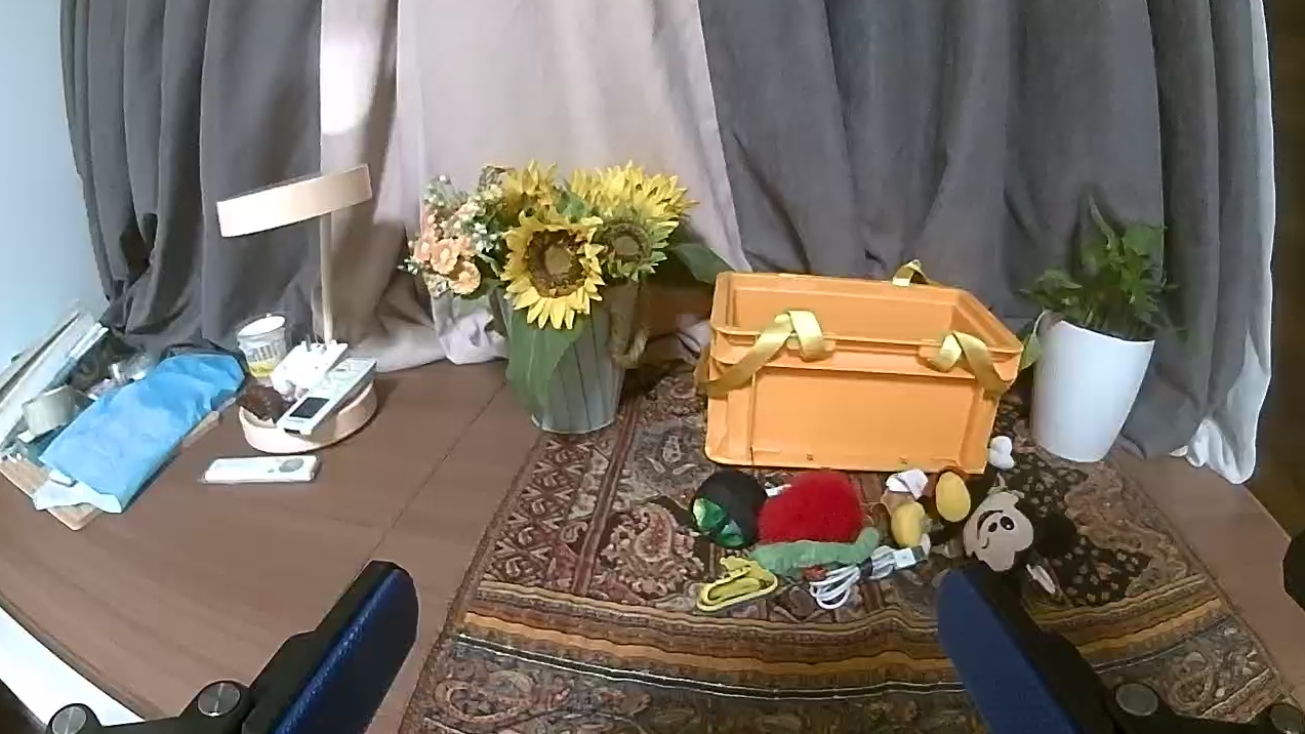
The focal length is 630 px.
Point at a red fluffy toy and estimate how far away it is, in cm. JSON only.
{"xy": [823, 506], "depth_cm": 43.9}
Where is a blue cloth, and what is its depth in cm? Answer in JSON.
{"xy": [139, 437], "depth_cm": 55.9}
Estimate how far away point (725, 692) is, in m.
0.366
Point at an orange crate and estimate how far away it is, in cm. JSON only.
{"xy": [874, 405], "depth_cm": 56.8}
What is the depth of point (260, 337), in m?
0.687
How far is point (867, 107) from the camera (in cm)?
61.9
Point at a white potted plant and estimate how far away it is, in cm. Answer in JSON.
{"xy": [1102, 313], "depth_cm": 54.7}
